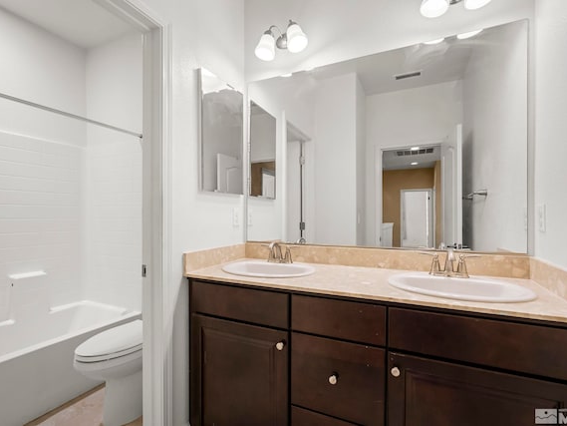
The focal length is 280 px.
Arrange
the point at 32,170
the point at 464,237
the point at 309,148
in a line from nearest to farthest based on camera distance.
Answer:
1. the point at 464,237
2. the point at 309,148
3. the point at 32,170

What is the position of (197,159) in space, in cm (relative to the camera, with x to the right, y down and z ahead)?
(-48, -30, 156)

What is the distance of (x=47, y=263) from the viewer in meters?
2.31

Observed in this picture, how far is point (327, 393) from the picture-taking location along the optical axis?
1.15m

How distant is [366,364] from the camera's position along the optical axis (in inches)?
42.6

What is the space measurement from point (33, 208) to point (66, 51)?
1365mm

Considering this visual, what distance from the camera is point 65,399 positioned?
1.76m

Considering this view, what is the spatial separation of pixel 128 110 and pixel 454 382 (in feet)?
9.03

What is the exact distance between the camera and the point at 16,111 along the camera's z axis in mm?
2179

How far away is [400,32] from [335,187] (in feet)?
2.97

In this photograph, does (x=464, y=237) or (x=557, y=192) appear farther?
(x=464, y=237)

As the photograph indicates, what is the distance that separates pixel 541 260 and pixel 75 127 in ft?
11.0

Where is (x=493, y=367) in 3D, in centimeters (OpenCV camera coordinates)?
(67, 49, 92)

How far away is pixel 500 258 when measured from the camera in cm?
137

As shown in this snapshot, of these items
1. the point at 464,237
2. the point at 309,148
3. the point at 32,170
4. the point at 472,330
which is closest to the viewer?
the point at 472,330

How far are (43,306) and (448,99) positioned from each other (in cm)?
320

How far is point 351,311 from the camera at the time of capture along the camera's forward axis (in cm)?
111

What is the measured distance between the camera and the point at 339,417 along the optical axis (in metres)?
1.13

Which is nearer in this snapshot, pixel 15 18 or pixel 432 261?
pixel 432 261

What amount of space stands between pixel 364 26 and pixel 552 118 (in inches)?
41.0

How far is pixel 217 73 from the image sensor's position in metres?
1.71

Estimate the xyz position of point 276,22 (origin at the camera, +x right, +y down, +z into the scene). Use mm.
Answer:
(-48, -1253, 1868)

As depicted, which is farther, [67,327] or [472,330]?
[67,327]
